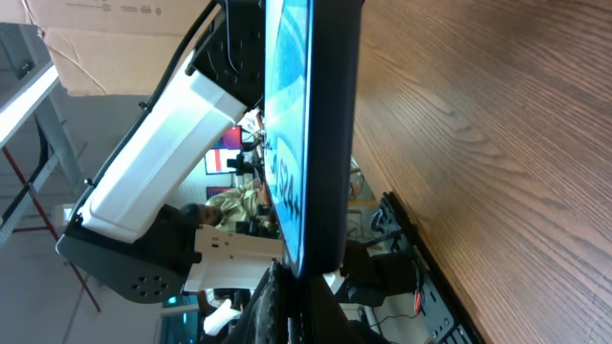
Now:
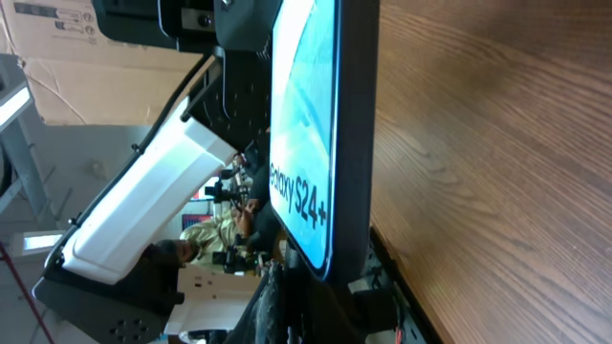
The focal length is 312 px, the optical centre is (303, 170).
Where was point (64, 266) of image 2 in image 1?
[83, 224]
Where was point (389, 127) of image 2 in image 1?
[411, 87]
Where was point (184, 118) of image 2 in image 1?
[189, 72]
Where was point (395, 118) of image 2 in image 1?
[418, 76]
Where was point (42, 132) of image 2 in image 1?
[71, 108]
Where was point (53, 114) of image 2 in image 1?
[75, 85]
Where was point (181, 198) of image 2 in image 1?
[191, 157]
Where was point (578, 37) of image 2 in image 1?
out of view
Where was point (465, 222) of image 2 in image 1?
[490, 182]
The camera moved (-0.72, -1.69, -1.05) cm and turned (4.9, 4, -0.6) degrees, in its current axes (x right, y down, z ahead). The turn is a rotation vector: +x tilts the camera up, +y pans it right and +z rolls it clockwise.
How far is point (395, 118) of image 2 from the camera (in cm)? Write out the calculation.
Match in image 1: (418, 76)
Lens distortion: small
Corrected for the turn = (418, 76) rotated by (-4.9, -4, 0.6) degrees = (392, 107)
Parallax in y = 107 − 118 = -11 px
Pixels from centre = 107 − 170 = -63 px
Depth = (focal length × move down − pixels from centre × move ahead) ÷ parallax = (312 × (-1.69) − (-63) × (-1.05)) ÷ (-11) = (-527.28 − 66.15) ÷ (-11) = -593.43 ÷ (-11) = 53.9 cm
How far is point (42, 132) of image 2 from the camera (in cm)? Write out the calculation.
Match in image 1: (71, 108)
Lens distortion: small
Corrected for the turn = (71, 108) rotated by (-4.9, -4, 0.6) degrees = (39, 130)
Parallax in x = 39 − 42 = -3 px, too small to triangulate
Depth ≈ 420.3 cm
